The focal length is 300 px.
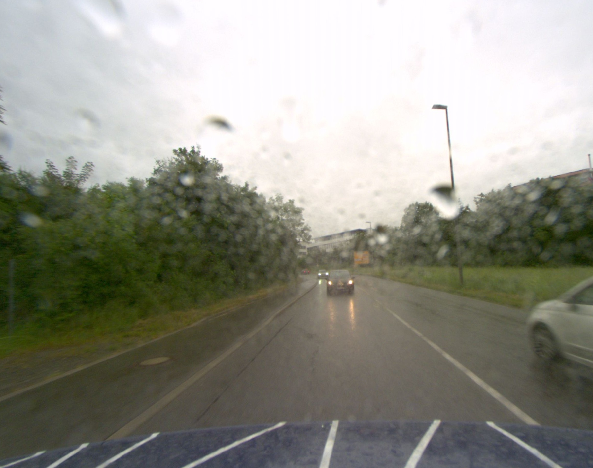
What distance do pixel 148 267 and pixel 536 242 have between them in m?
33.5

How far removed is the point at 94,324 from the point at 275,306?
664 cm

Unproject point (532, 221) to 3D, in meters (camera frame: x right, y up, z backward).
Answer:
(24.57, 1.36, -28.62)

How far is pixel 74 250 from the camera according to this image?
8.62m

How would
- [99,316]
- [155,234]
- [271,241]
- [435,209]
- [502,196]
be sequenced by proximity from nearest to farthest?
[99,316] < [155,234] < [271,241] < [502,196] < [435,209]

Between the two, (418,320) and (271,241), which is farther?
(271,241)

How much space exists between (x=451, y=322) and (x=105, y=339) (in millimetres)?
9222

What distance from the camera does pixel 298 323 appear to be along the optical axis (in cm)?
915

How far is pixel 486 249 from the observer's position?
33499mm

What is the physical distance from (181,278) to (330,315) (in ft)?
18.8

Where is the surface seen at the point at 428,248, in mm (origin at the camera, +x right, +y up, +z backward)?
(24842, -2738, -53665)

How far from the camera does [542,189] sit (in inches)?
1166

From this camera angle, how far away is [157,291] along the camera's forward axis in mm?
10358

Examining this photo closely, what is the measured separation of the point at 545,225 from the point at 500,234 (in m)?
4.97

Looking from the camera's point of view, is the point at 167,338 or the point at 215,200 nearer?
the point at 167,338

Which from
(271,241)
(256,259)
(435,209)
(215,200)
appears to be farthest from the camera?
(435,209)

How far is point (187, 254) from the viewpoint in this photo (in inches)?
481

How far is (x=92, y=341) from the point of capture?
7.73 m

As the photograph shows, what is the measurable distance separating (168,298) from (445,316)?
917cm

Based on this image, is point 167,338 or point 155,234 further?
point 155,234

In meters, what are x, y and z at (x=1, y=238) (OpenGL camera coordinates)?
(-11.46, -0.31, -13.62)

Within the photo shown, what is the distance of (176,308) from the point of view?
35.7ft

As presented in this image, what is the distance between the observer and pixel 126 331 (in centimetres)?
839
